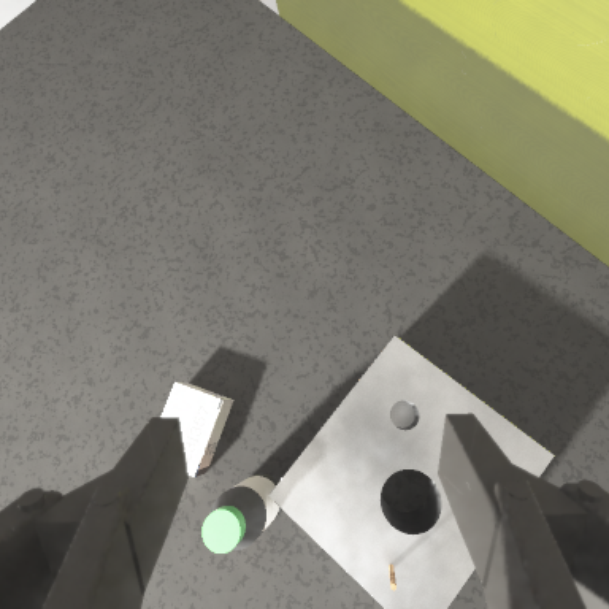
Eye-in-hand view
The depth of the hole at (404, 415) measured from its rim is 0.04 metres.
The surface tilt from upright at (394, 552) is 90°.
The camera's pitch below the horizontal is 73°.
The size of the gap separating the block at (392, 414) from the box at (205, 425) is 0.08 metres.
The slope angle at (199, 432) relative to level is 0°.
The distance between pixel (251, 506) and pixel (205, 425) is 0.11 metres.
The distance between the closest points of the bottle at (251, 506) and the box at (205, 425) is 0.04 metres.
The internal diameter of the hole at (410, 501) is 0.05 metres.
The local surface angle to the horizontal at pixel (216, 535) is 0°.
